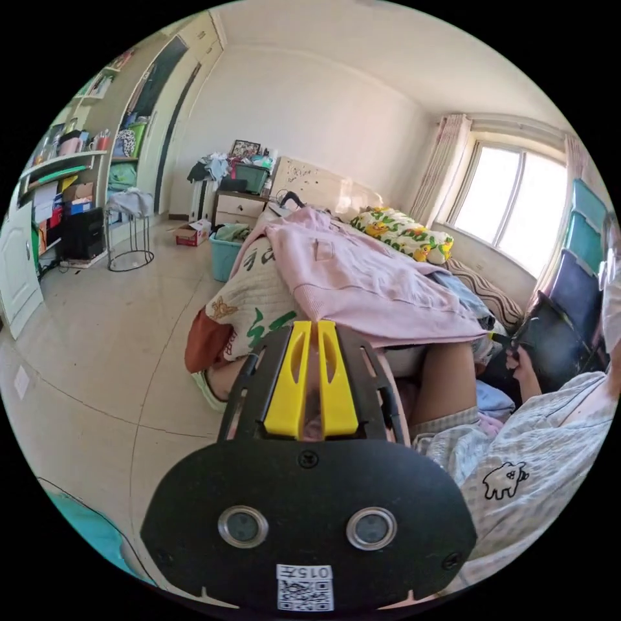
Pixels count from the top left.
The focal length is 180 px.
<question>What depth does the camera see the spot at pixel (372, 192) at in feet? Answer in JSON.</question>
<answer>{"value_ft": 9.1}</answer>
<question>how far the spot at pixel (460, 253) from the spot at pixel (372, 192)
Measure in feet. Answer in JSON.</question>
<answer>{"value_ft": 6.1}</answer>
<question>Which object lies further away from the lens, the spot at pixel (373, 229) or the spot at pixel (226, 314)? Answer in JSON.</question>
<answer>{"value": "spot at pixel (373, 229)"}</answer>
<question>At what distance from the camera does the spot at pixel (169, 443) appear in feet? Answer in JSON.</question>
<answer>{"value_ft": 1.5}</answer>
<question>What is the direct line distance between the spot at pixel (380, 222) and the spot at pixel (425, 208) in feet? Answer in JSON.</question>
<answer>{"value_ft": 3.7}</answer>
